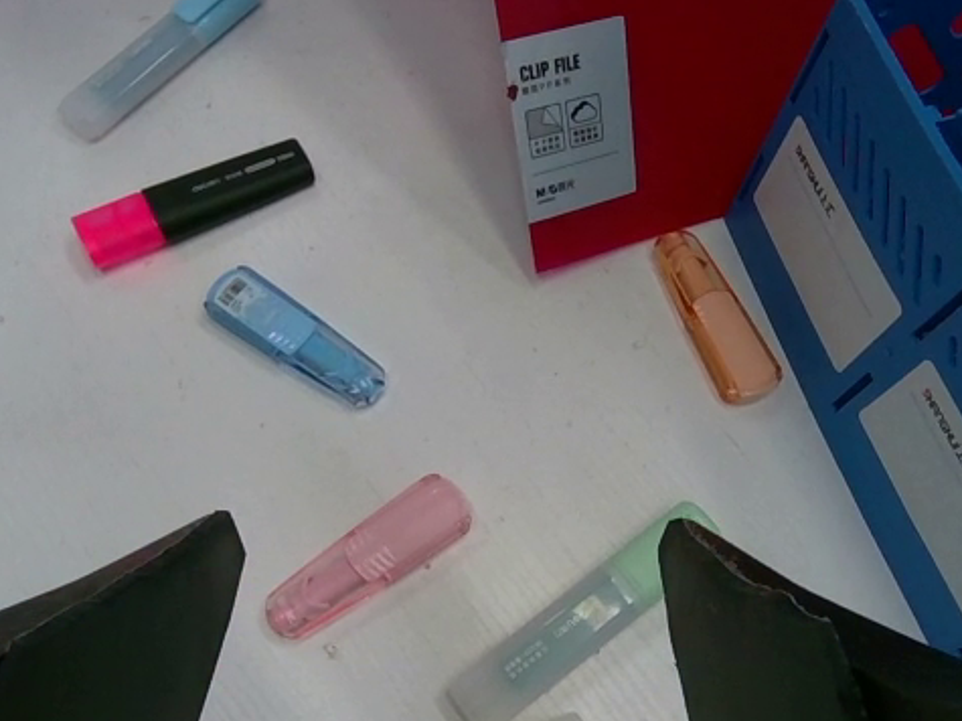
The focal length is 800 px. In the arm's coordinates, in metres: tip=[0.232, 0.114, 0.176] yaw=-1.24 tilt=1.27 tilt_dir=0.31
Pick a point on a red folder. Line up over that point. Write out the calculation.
Red folder: at (722, 27)
Where the gripper would land: (440, 653)
Gap right in the picture ≈ 0.107 m
Gap up in the picture ≈ 0.240 m
Picture right, in the arm's axes = (cos(yaw), sin(yaw)) = (cos(-1.24), sin(-1.24)) = (0.325, -0.946)
Picture up, in the arm's axes = (-sin(yaw), cos(yaw)) = (0.946, 0.325)
Move = gap right × picture right + gap up × picture up = 0.107 × (0.325, -0.946) + 0.240 × (0.946, 0.325) = (0.262, -0.023) m
Target = tip + move = (0.232, 0.114) + (0.262, -0.023) = (0.494, 0.091) m
Length of the move = √(0.262² + (-0.023)²) = 0.263 m
Lined up to begin with (within 0.02 m)? 0.263 ≥ 0.02, so no
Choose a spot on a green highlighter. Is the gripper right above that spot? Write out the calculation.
Green highlighter: at (570, 630)
Where the gripper would land: (440, 653)
Gap right in the picture ≈ 0.047 m
Gap up in the picture ≈ 0.007 m
Picture right, in the arm's axes = (cos(yaw), sin(yaw)) = (cos(-1.24), sin(-1.24)) = (0.325, -0.946)
Picture up, in the arm's axes = (-sin(yaw), cos(yaw)) = (0.946, 0.325)
Move = gap right × picture right + gap up × picture up = 0.047 × (0.325, -0.946) + 0.007 × (0.946, 0.325) = (0.022, -0.042) m
Target = tip + move = (0.232, 0.114) + (0.022, -0.042) = (0.254, 0.072) m
Length of the move = √(0.022² + (-0.042)²) = 0.047 m
Lined up (within 0.02 m)? 0.047 ≥ 0.02, so no
